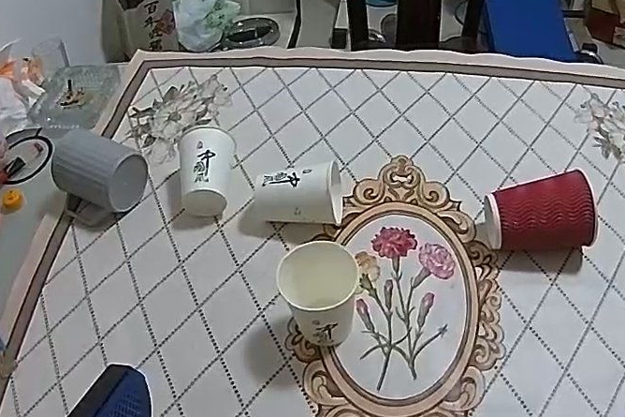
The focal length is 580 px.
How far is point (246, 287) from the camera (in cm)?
59.9
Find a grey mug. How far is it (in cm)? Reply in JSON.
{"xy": [100, 171], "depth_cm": 61.0}
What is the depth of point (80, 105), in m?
0.795
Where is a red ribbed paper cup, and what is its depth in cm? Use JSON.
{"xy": [540, 209], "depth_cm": 59.2}
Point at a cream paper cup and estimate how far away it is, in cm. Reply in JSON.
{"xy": [320, 289], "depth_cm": 52.7}
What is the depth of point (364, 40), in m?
1.507
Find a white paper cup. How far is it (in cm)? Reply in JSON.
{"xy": [299, 193], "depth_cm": 61.2}
